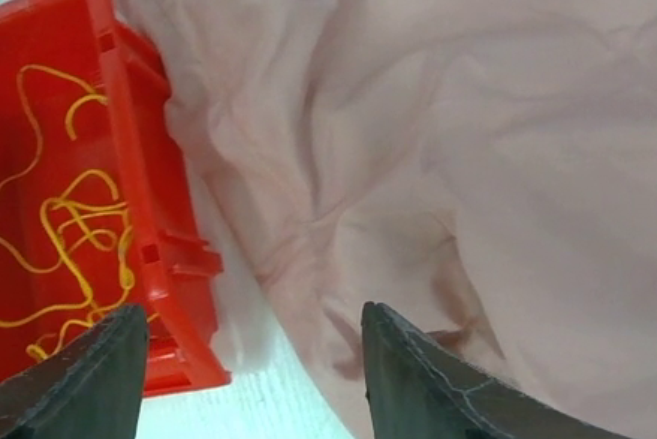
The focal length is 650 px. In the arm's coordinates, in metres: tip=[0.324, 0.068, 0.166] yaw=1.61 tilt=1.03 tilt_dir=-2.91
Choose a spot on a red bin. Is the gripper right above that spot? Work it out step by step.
Red bin: pixel (165, 255)
Where the gripper would land: (343, 316)
Offset right in the image ≈ -0.063 m
Offset up in the image ≈ 0.023 m
Image right, in the arm's axes = (cos(yaw), sin(yaw)) = (cos(1.61), sin(1.61)) = (-0.039, 0.999)
Image up, in the arm's axes = (-sin(yaw), cos(yaw)) = (-0.999, -0.039)
Move = offset right × image right + offset up × image up = -0.063 × (-0.039, 0.999) + 0.023 × (-0.999, -0.039) = (-0.021, -0.064) m
New position = tip + move = (0.324, 0.068) + (-0.021, -0.064) = (0.303, 0.004) m
Length of the move = √((-0.021)² + (-0.064)²) = 0.067 m
Lined up (within 0.02 m)? 0.067 ≥ 0.02, so no
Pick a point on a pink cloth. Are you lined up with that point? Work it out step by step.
Pink cloth: pixel (554, 135)
Where the gripper would land: (343, 316)
Offset right in the image ≈ 0.084 m
Offset up in the image ≈ 0.071 m
Image right, in the arm's axes = (cos(yaw), sin(yaw)) = (cos(1.61), sin(1.61)) = (-0.039, 0.999)
Image up, in the arm's axes = (-sin(yaw), cos(yaw)) = (-0.999, -0.039)
Move = offset right × image right + offset up × image up = 0.084 × (-0.039, 0.999) + 0.071 × (-0.999, -0.039) = (-0.074, 0.081) m
New position = tip + move = (0.324, 0.068) + (-0.074, 0.081) = (0.250, 0.149) m
Length of the move = √((-0.074)² + 0.081²) = 0.110 m
Lined up (within 0.02 m)? 0.110 ≥ 0.02, so no
